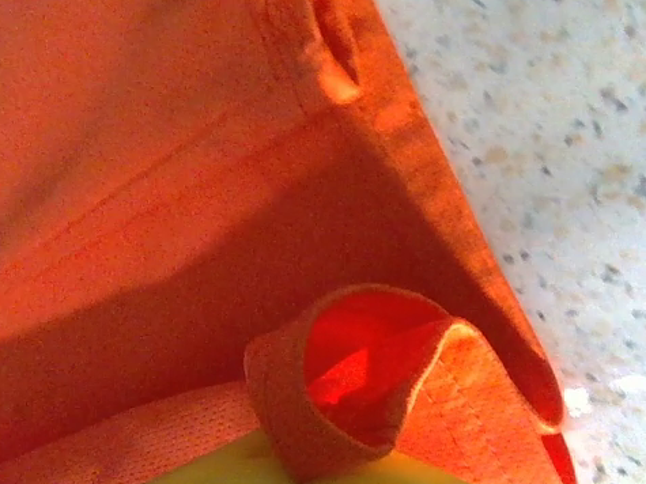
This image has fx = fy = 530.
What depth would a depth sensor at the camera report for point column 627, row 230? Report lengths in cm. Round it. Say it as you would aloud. eleven centimetres
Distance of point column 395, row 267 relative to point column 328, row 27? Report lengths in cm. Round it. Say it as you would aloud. five centimetres
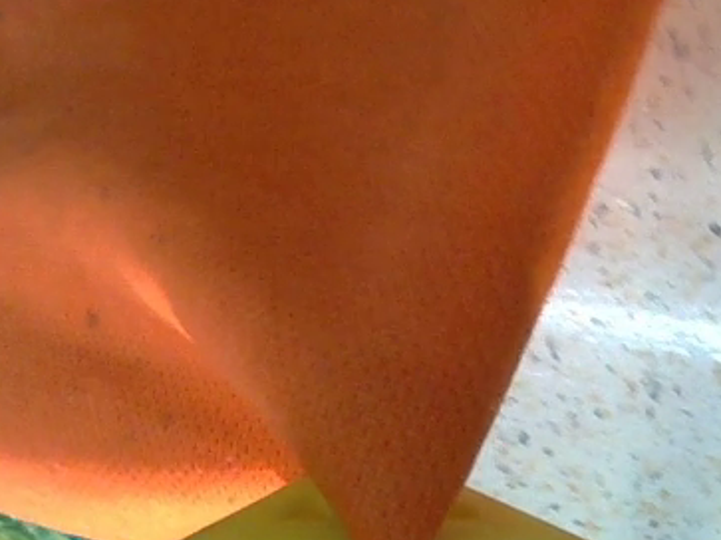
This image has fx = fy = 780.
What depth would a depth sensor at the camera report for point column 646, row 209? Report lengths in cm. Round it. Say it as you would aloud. eighteen centimetres
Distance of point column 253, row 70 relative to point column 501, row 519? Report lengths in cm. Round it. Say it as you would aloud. twelve centimetres
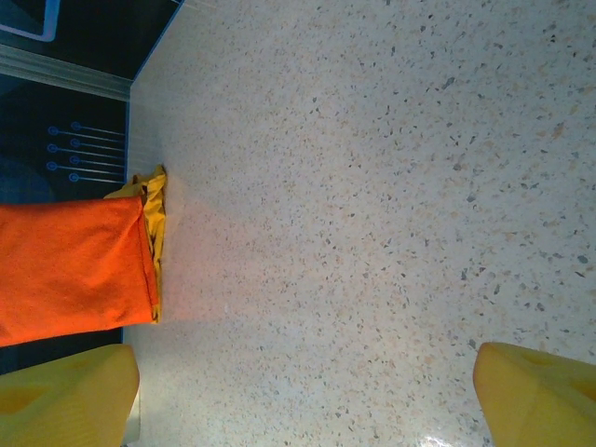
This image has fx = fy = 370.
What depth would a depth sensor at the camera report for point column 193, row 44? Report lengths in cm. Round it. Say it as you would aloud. forty-eight centimetres
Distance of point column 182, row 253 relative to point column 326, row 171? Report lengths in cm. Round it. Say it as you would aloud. twenty-nine centimetres
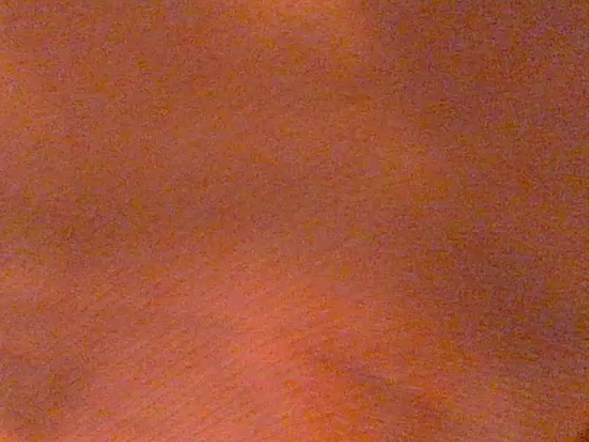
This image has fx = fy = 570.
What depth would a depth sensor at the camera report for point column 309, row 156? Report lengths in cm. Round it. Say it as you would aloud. eight centimetres
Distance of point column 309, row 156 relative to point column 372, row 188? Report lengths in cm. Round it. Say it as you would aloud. one centimetre
